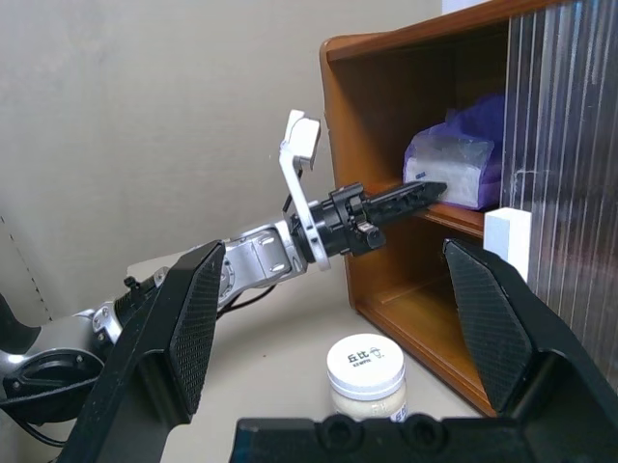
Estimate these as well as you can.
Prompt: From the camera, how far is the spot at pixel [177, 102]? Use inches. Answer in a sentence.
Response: In this image, the depth of the spot at pixel [177, 102] is roughly 32.4 in.

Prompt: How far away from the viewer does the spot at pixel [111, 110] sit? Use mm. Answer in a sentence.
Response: Seen from the camera, the spot at pixel [111, 110] lies at a depth of 790 mm.

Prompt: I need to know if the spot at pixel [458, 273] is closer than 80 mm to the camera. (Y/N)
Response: N

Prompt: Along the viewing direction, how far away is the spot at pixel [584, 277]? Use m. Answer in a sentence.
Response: The spot at pixel [584, 277] has a depth from the camera of 0.201 m.

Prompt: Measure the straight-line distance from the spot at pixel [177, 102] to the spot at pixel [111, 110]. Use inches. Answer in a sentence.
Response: Measured point to point, the spot at pixel [177, 102] and the spot at pixel [111, 110] are 5.3 in apart.

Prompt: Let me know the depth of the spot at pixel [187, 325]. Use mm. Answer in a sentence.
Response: In this image, the depth of the spot at pixel [187, 325] is roughly 77 mm.

